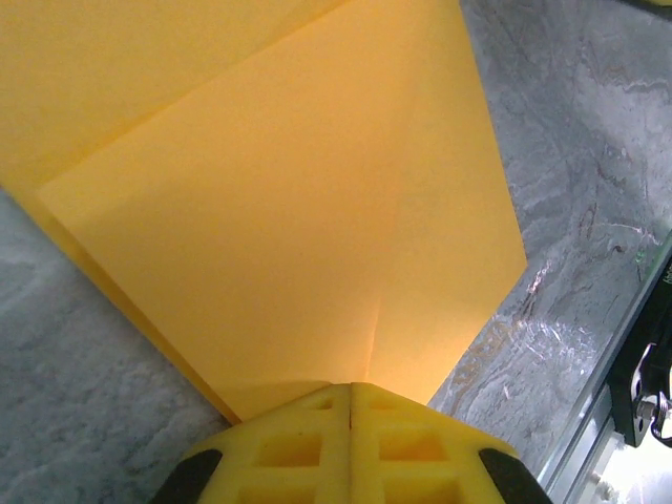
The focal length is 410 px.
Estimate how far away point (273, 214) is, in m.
0.075
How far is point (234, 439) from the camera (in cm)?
6.7
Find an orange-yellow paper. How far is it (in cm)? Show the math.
Position in the image: (301, 228)
Endpoints: (215, 29), (308, 390)
Size in pixels = sqrt((308 - 215)^2 + (390 - 29)^2) = 373 px
True size ≈ 6.9 cm
Depth = focal length * true size / size in pixels = 410 * 6.9 / 373 = 7.6 cm
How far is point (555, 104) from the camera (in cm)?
13.5
